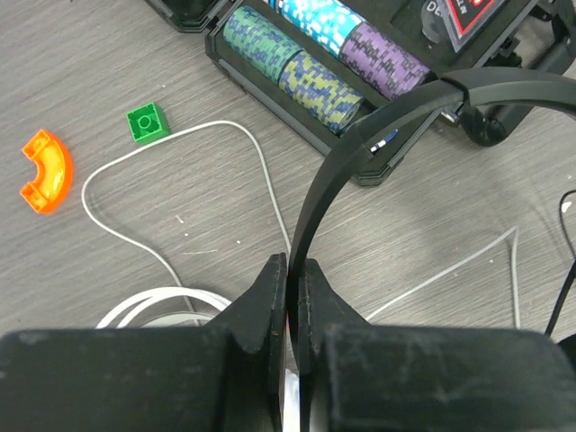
Q: Quick one: depth of the headband at (501, 88) (metres)? Round it. Reply in plain English.
A: Looking through the camera, the headband at (501, 88) is about 0.10 m away.
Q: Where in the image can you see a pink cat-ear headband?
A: This photo doesn't show any pink cat-ear headband.
